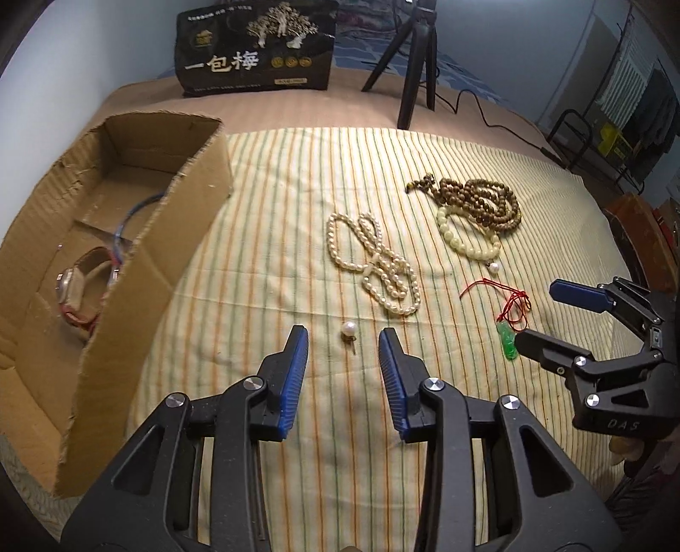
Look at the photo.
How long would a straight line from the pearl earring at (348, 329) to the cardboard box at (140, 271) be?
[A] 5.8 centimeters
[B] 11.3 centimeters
B
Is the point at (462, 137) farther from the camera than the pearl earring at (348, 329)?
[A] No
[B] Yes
B
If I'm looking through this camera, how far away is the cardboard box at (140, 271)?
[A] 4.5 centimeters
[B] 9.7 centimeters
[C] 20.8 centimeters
B
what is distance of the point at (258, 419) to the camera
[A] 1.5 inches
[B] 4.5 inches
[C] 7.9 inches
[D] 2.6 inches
D
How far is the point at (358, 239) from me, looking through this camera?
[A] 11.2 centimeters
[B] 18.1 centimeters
B
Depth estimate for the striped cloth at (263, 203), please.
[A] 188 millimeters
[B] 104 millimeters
A
